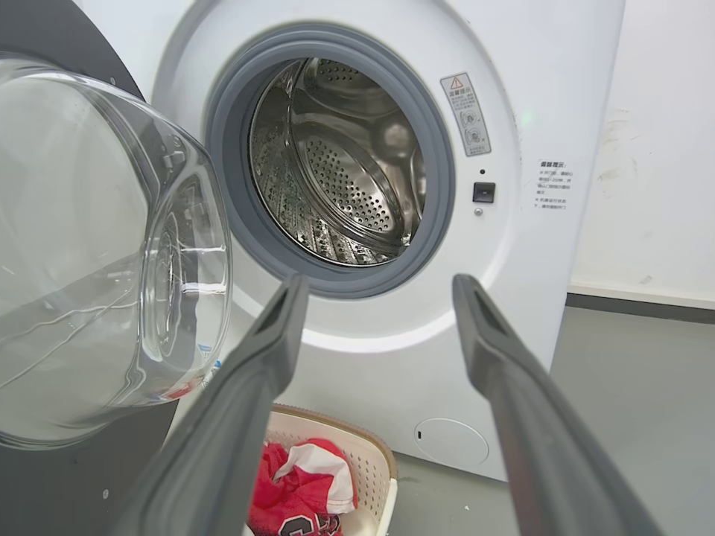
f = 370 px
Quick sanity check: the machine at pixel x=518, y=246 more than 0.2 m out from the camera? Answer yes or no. Yes.
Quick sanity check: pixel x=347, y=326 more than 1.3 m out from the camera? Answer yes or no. No.
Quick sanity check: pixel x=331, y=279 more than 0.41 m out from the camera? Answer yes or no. Yes.
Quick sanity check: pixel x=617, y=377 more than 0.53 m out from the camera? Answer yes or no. Yes.
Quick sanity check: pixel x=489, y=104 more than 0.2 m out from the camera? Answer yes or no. Yes.
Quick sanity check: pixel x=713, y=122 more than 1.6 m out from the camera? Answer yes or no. No.
